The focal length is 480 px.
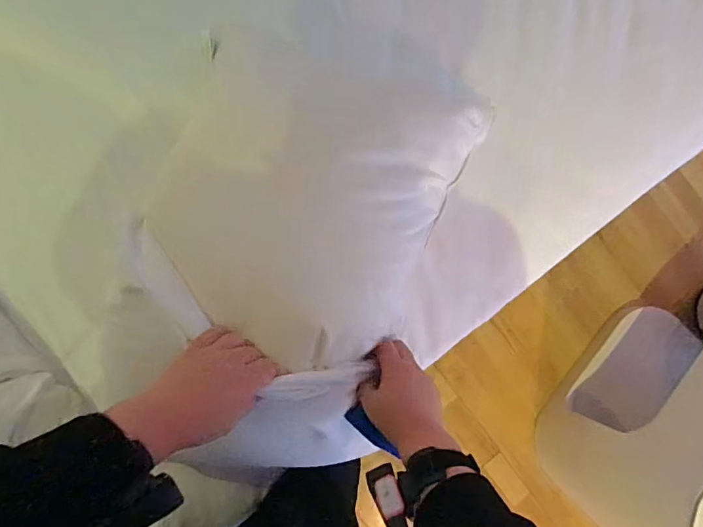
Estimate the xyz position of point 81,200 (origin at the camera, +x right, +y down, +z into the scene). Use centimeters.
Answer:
(-44.8, -10.5, 81.4)

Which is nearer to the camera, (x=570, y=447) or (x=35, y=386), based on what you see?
(x=35, y=386)

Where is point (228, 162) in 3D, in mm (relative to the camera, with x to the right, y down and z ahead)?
(-156, -129, 616)

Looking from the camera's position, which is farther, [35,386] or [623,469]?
[623,469]

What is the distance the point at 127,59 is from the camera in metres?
0.837

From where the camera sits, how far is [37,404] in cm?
71.4

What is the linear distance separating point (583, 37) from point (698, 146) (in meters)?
0.297

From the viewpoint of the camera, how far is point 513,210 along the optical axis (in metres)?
0.798

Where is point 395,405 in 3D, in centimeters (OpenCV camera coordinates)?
(5.0, 16.1, 53.8)

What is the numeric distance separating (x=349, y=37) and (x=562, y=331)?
0.954 metres

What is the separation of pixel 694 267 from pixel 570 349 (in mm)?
435

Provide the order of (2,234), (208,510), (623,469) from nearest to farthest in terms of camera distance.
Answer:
(208,510) → (2,234) → (623,469)

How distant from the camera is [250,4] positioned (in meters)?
0.823

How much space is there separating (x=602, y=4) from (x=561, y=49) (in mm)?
125

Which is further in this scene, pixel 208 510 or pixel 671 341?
pixel 671 341

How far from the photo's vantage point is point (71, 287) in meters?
0.793

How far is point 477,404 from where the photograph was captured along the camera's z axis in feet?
4.162

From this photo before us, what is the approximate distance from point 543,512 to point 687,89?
108.2cm

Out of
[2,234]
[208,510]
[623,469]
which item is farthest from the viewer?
[623,469]

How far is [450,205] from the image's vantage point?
2.586 ft

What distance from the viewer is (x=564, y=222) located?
812 millimetres

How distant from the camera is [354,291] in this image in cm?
59.2

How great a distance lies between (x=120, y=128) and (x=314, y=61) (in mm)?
352
